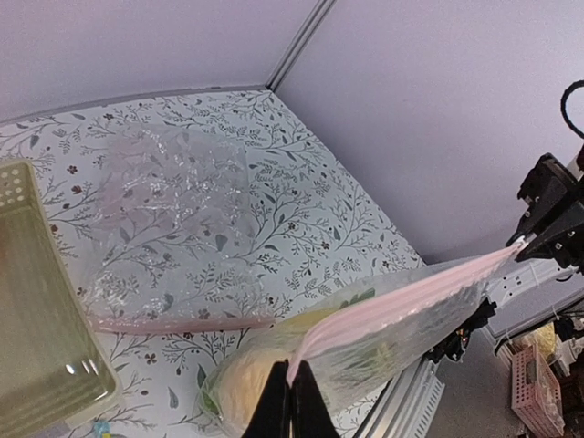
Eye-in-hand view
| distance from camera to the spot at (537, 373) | 22.6 in |
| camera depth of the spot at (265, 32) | 27.0 in |
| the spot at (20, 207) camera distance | 11.9 in |
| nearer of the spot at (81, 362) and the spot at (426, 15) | the spot at (81, 362) |
